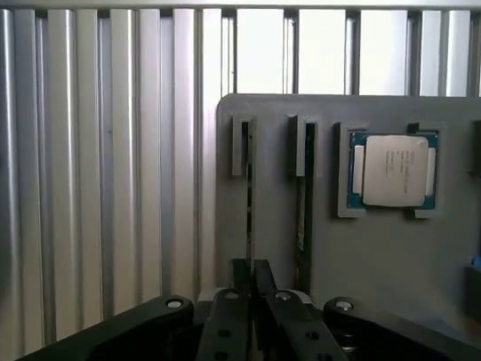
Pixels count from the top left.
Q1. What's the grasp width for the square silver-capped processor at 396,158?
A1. I'd put it at 3.8 cm.

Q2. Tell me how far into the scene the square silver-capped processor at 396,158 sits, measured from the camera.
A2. Depth: 20.3 cm.

